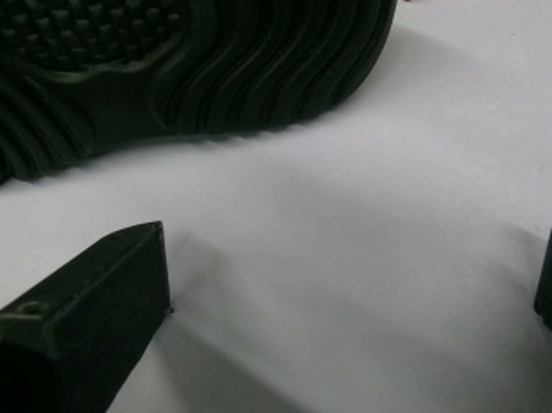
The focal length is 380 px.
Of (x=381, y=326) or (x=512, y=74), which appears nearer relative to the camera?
(x=381, y=326)

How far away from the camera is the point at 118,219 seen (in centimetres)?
11.3

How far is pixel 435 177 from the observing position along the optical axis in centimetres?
11.0

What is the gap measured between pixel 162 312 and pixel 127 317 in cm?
1.8

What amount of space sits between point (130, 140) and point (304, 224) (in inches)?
2.22

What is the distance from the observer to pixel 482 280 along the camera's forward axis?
0.311 feet

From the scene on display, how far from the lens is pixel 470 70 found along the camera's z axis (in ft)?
0.420

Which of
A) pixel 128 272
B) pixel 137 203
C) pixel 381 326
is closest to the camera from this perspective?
pixel 128 272

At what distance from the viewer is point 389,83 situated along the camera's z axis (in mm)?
128

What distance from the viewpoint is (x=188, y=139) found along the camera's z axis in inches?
4.89

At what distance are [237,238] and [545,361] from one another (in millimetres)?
83

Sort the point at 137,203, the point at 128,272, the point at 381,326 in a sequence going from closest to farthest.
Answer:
the point at 128,272 < the point at 381,326 < the point at 137,203

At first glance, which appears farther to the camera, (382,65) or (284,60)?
(382,65)

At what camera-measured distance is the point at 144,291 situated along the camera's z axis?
0.076m

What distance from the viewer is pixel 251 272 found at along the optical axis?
10.2 cm

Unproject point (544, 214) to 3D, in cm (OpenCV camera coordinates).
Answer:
(7.6, 0.2, 10.1)

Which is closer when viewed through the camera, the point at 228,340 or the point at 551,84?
the point at 228,340

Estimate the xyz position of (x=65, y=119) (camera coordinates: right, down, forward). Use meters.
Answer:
(-0.055, -0.023, 0.106)

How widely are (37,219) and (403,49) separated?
0.432ft

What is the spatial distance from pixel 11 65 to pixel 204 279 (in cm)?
6.8

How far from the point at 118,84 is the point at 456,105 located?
103 mm

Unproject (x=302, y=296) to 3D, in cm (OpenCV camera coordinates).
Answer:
(0.7, 2.3, 9.8)

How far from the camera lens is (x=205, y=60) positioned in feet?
0.337
